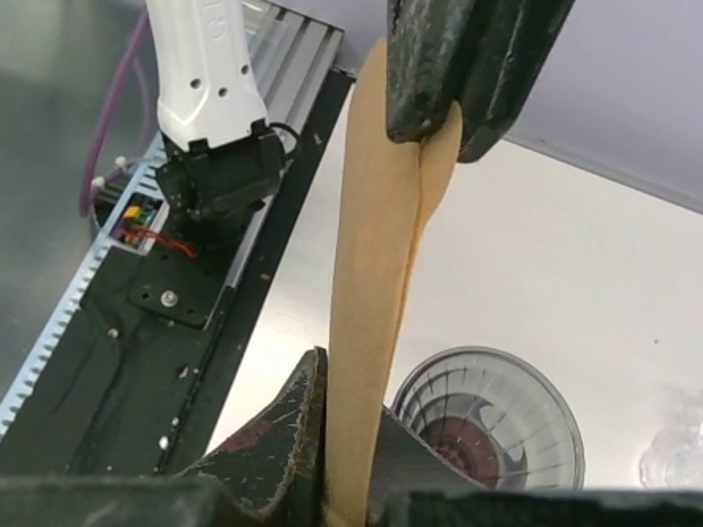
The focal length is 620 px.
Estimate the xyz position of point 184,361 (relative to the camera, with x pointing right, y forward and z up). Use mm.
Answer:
(-138, 510, -81)

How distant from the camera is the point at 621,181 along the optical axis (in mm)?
741

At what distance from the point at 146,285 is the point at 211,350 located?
79 mm

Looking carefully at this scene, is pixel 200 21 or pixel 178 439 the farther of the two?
pixel 178 439

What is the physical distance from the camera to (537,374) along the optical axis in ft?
1.107

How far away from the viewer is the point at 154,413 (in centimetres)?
48.4

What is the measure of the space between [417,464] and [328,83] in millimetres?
665

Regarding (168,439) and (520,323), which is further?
(520,323)

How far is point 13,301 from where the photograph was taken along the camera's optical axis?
1.645ft

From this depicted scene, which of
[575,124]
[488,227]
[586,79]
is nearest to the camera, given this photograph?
[488,227]

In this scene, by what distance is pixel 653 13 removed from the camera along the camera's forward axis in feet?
2.047

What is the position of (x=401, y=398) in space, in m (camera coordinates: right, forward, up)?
(0.026, 0.320, -0.070)

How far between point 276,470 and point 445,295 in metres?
0.528

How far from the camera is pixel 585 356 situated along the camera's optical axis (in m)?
0.598

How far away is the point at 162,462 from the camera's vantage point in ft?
1.539

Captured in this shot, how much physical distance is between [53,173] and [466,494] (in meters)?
0.610

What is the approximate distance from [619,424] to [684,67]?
384 millimetres

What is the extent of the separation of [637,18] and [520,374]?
0.467 m

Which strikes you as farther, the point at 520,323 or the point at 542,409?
the point at 520,323

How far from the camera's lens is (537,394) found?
1.120 feet

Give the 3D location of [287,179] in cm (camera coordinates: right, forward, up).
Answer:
(-6.5, 63.1, 8.5)

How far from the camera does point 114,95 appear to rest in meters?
0.605

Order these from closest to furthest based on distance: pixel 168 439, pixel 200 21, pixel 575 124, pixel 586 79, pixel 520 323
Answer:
pixel 200 21, pixel 168 439, pixel 520 323, pixel 586 79, pixel 575 124
